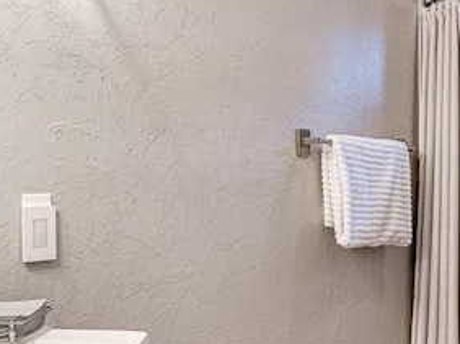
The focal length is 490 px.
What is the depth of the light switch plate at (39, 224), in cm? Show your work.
Edges: (38, 193), (39, 263)
Real size ~ 16.3 cm
Size in pixels = sqrt((39 - 38)**2 + (263 - 193)**2) = 70 px
Depth = focal length * real size / size in pixels = 490 * 16.3 / 70 = 114.1 cm
